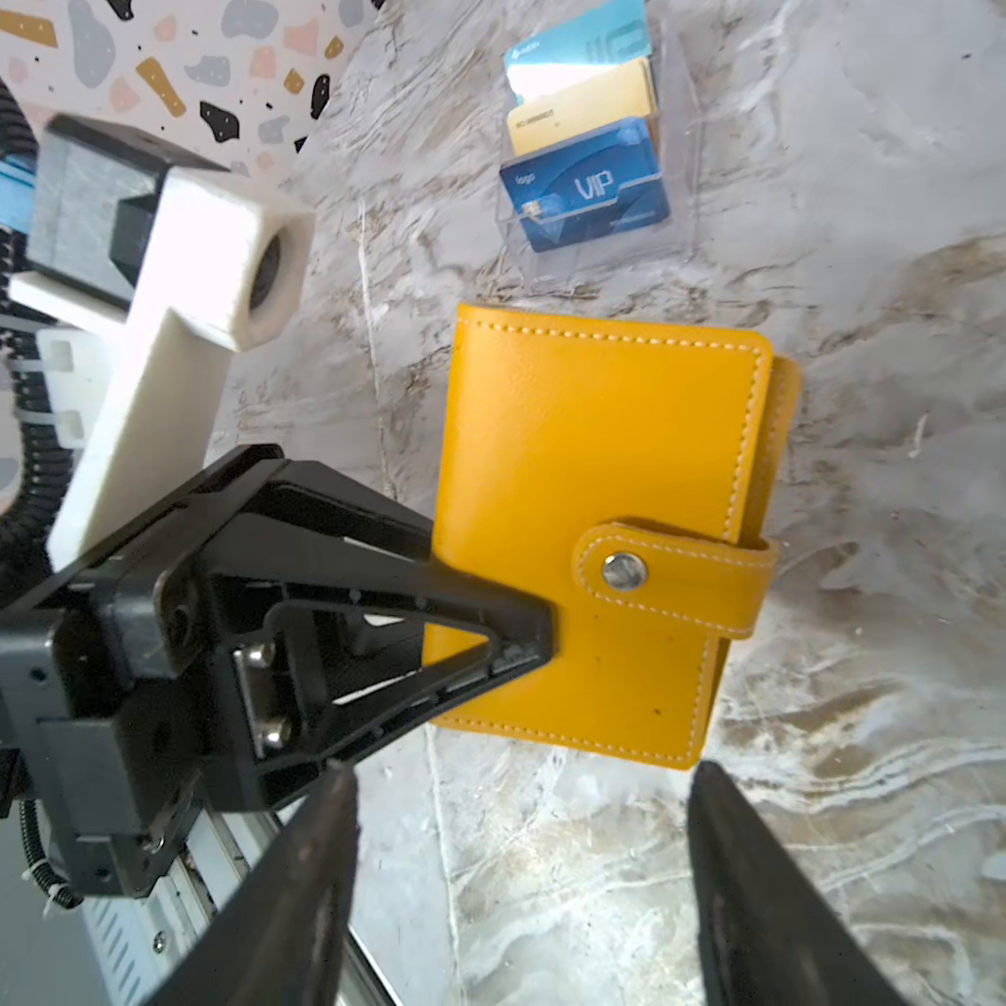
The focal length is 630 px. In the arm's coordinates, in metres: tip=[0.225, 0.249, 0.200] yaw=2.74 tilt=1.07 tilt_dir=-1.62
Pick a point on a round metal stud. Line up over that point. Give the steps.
Round metal stud: at (625, 571)
Spot straight below the gripper: (782, 800)
Gap right in the picture ~ 0.004 m
Gap up in the picture ~ 0.043 m
Picture right, in the arm's axes = (cos(yaw), sin(yaw)) = (cos(2.74), sin(2.74)) = (-0.920, 0.391)
Picture up, in the arm's axes = (-sin(yaw), cos(yaw)) = (-0.391, -0.920)
Move = gap right * picture right + gap up * picture up = 0.004 * (-0.920, 0.391) + 0.043 * (-0.391, -0.920) = (-0.020, -0.038) m
New position = tip + move = (0.225, 0.249) + (-0.020, -0.038) = (0.205, 0.211) m
Distance to move = sqrt((-0.020)**2 + (-0.038)**2) = 0.043 m
Lined up already (within 0.02 m)? 0.043 >= 0.02, so no
